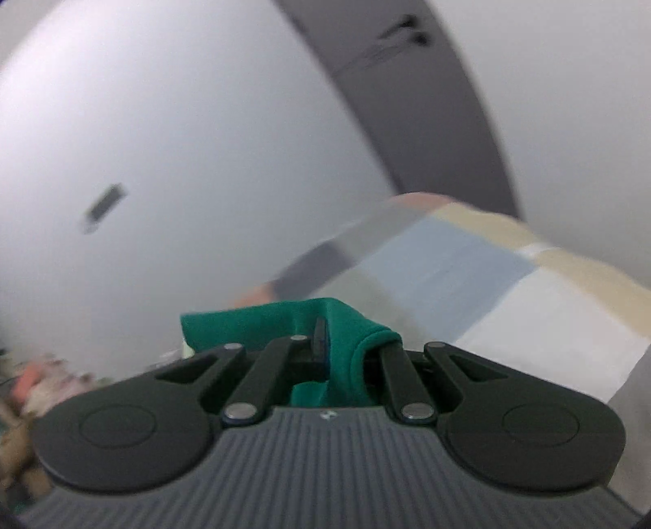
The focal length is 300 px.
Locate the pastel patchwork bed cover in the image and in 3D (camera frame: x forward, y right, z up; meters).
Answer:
(508,293), at (0.296, 0.202, -0.043)

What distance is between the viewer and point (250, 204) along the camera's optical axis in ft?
5.25

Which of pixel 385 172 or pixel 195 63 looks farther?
pixel 385 172

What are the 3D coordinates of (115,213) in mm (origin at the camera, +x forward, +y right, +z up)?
(1363, -1171, 233)

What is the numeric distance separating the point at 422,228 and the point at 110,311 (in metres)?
1.81

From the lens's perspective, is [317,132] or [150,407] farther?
[317,132]

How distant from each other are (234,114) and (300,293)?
128.4cm

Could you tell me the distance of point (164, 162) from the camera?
54.68 inches

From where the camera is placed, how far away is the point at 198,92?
52.67 inches

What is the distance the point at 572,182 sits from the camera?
0.61m

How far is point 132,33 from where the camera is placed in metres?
1.09

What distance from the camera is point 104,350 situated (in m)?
1.50

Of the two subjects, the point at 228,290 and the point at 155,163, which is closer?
the point at 155,163

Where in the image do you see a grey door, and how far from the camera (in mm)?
(407, 81), 1003 mm

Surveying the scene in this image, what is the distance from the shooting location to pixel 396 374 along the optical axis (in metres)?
0.07

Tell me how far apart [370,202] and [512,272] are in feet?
5.03

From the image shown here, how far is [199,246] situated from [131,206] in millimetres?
459

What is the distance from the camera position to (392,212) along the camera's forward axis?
1.999 feet

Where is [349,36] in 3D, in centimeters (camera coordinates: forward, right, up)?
(105.9, 9.1, 93.9)
